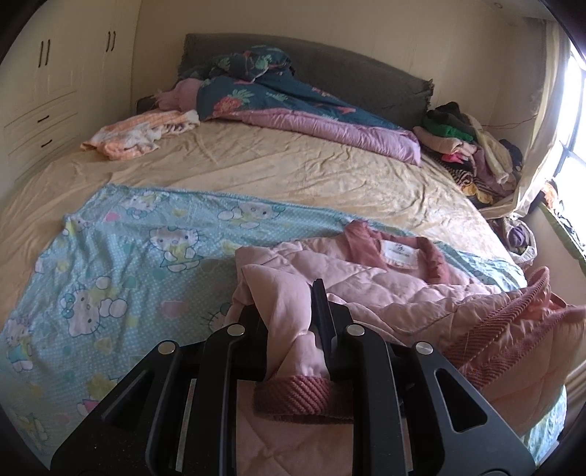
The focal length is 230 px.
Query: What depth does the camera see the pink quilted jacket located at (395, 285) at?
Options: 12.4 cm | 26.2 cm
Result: 26.2 cm
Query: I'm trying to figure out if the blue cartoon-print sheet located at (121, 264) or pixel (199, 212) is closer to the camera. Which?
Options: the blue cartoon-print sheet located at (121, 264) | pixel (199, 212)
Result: the blue cartoon-print sheet located at (121, 264)
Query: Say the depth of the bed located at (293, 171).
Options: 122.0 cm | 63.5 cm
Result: 63.5 cm
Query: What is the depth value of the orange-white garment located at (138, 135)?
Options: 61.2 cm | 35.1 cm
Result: 61.2 cm
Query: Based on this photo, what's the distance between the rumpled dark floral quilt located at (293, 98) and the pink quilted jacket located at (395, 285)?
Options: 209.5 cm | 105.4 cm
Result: 105.4 cm
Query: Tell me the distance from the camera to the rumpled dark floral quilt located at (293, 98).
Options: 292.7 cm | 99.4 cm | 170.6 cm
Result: 99.4 cm
